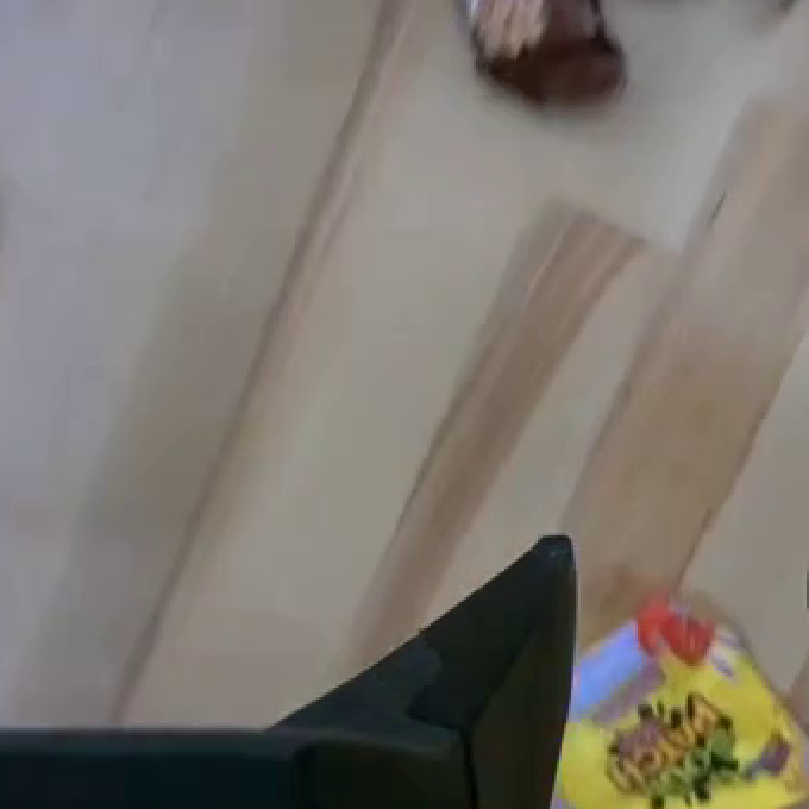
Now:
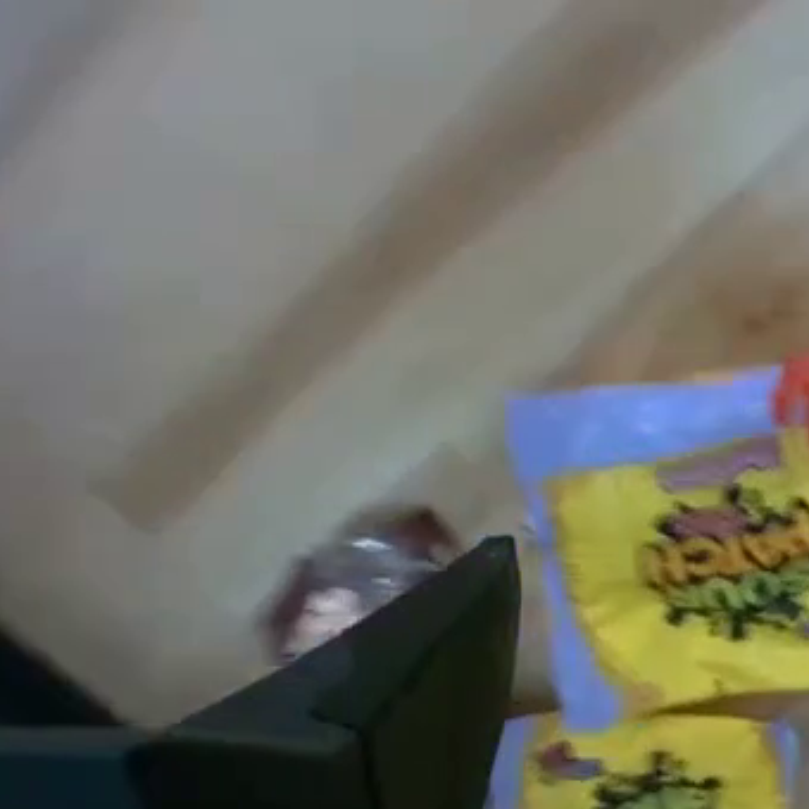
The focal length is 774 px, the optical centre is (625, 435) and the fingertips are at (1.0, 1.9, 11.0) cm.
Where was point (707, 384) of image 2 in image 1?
[597, 651]
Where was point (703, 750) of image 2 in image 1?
out of view
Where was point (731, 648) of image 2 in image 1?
[704, 808]
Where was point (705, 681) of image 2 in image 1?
out of view
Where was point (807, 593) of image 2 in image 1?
[731, 750]
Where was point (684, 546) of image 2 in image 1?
[632, 757]
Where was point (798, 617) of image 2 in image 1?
[737, 767]
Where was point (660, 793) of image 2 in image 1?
out of view
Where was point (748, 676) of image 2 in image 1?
out of view
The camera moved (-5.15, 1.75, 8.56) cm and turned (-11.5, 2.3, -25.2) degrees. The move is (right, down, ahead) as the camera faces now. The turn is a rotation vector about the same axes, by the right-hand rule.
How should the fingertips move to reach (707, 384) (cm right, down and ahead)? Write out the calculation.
Same point in image 1: (597, 651)
Lens distortion: small
Corrected for the turn = (597, 651) rotated by (11.5, -2.3, 25.2) degrees = (514, 458)
Shift in x = 514 - 707 = -193 px
Pixels from centre = 514 - 625 = -111 px
Depth = (focal length * move right - pixels from centre * move ahead) / shift = (774 * (-5.15) - (-111) * 8.56) / (-193) = (-3986.1 - (-950.16)) / (-193) = -3035.94 / (-193) = 15.7 cm
Right of the camera = (x - centre x) * depth / focal length = (707 - 625) * 15.7 / 774 = 1.7 cm
Down from the camera = (y - centre y) * depth / focal length = (384 - 435) * 15.7 / 774 = -1.0 cm
From the fingertips = (right, down, depth) - fingertips = (1.7, -1.0, 15.7) - (1.0, 1.9, 11.0) = (0.7, -2.9, 4.7) cm
Would the fingertips close on that exact spot? no
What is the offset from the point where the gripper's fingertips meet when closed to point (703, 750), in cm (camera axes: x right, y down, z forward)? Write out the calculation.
Same point in image 1: out of view, so can't triangulate
Estimated depth: about 17.9 cm
Right of the camera = (x - centre x) * depth / focal length = (703 - 625) * 17.9 / 774 = 1.8 cm
Down from the camera = (y - centre y) * depth / focal length = (750 - 435) * 17.9 / 774 = 7.3 cm
From the fingertips = (right, down, depth) - fingertips = (1.8, 7.3, 17.9) - (1.0, 1.9, 11.0) = (0.8, 5.4, 6.9) cm
Would the fingertips close on that exact spot? no
